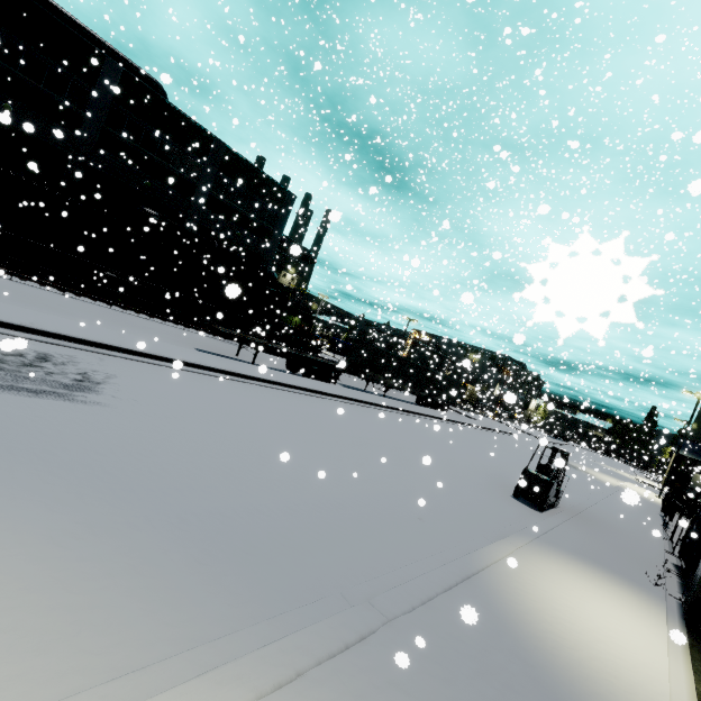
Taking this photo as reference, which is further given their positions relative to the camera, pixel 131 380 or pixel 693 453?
pixel 693 453

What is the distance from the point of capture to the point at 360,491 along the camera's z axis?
821 cm

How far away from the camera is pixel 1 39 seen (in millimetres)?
20968

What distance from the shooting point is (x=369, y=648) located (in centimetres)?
356

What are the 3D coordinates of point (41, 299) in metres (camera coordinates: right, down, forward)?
(-13.88, -2.28, 16.06)

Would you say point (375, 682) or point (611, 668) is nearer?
point (375, 682)

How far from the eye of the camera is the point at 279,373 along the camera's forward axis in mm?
19417

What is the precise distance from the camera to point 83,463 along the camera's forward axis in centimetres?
525

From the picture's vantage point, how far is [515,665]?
13.5 ft

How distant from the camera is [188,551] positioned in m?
4.30

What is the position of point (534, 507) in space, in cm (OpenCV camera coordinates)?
(663, 567, 1296)

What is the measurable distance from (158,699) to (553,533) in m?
10.4

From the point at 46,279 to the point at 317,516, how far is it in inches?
881

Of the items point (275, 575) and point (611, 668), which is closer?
point (275, 575)

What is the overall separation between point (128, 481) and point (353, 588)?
3.54m

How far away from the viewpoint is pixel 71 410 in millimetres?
6737

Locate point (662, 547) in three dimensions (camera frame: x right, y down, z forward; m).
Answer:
(11.42, 7.23, 13.16)

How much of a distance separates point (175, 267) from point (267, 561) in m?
25.6

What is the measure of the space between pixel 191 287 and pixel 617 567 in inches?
1095

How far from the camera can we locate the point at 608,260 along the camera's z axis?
1.57 ft

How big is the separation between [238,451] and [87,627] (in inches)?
191

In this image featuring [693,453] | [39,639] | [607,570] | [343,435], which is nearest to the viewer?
[39,639]

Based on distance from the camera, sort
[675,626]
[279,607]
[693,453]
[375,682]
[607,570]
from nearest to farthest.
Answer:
[375,682] < [279,607] < [675,626] < [607,570] < [693,453]
